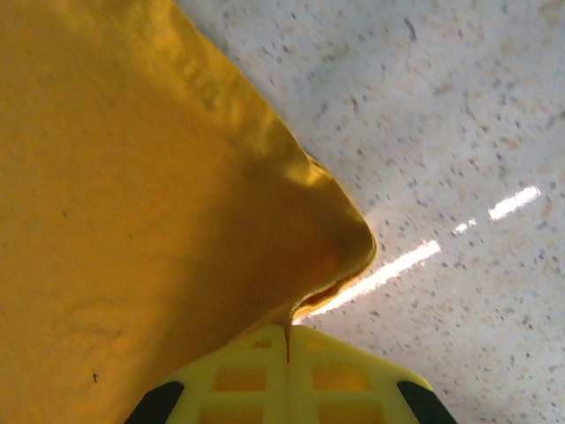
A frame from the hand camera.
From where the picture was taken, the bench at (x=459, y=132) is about 14 centimetres away.
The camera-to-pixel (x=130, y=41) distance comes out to 15 centimetres.
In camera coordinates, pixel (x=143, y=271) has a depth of 20 centimetres.
